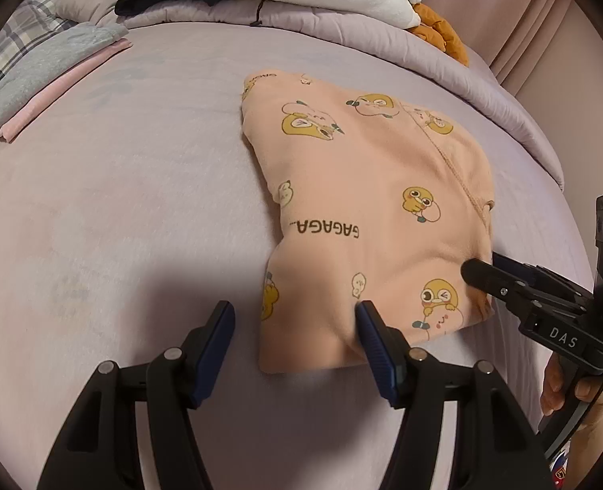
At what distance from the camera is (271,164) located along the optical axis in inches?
4.66

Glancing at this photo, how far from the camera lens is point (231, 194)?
0.431 feet

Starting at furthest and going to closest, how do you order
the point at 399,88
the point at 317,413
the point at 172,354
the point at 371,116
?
the point at 399,88, the point at 371,116, the point at 317,413, the point at 172,354

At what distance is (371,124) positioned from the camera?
147mm

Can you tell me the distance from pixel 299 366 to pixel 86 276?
11.6 cm

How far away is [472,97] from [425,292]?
0.501 meters

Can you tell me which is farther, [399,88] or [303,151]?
[399,88]

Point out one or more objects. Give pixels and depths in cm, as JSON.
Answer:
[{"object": "small peach garment", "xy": [368, 206], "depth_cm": 11.5}, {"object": "lilac bed sheet", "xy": [117, 222], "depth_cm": 10.7}]

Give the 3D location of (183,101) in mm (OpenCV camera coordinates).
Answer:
(-98, -121, 161)

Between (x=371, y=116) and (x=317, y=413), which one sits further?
(x=371, y=116)

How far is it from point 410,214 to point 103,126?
0.236 metres

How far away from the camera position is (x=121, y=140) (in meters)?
0.130

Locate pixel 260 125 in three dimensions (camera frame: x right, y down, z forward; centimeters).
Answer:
(-2.4, -7.0, 12.9)

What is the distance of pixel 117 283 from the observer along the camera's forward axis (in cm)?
9.4

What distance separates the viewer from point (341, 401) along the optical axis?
0.096 metres

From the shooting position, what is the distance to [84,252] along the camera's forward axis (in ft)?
0.307

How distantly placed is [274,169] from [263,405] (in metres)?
0.111

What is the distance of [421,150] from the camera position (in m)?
0.134
